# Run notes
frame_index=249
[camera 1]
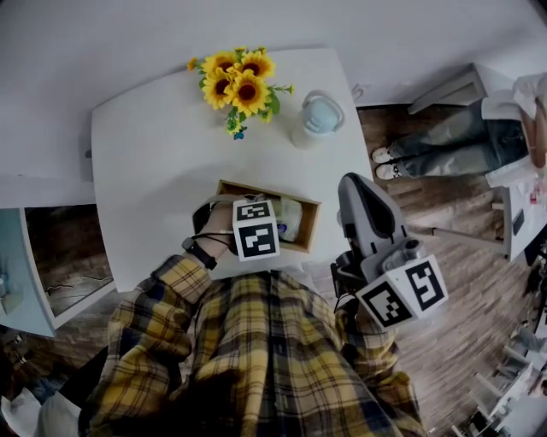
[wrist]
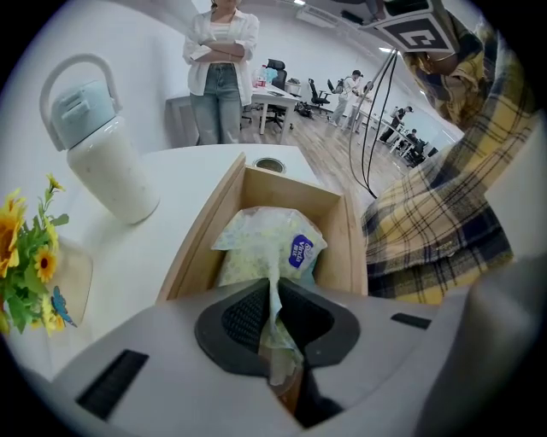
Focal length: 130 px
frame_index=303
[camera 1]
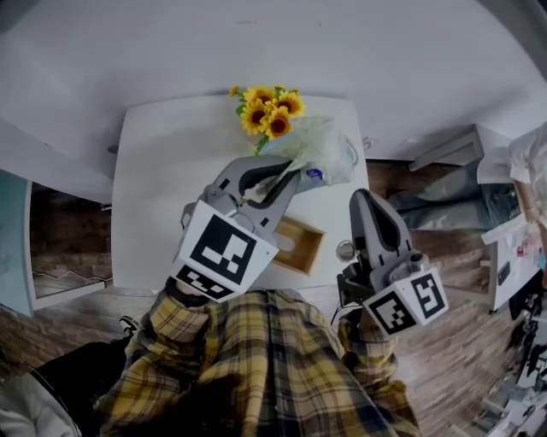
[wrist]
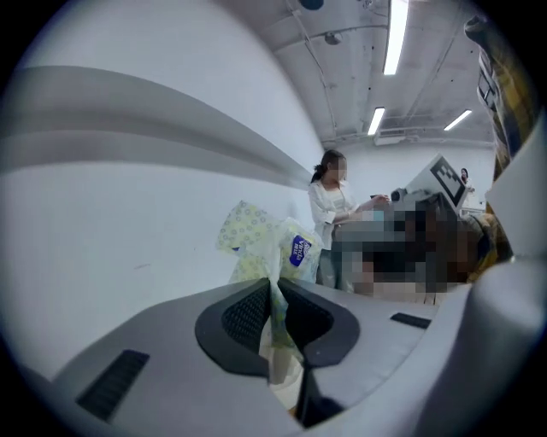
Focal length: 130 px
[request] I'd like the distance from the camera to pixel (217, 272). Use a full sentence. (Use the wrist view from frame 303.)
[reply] The z-distance from the camera to pixel (217, 272) is 47.0 centimetres.
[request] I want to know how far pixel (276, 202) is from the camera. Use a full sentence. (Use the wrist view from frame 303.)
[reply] The distance between the lens and pixel (276, 202) is 97.0 centimetres.
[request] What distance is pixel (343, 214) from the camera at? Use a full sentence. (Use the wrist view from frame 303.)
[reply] Pixel (343, 214) appears at a camera distance of 92.1 centimetres.
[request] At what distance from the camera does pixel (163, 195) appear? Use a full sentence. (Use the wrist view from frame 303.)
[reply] Pixel (163, 195) appears at a camera distance of 32.8 centimetres.
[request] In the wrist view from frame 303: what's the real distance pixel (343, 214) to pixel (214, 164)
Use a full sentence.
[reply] As the crow flies, pixel (343, 214) to pixel (214, 164) is 93.1 centimetres.
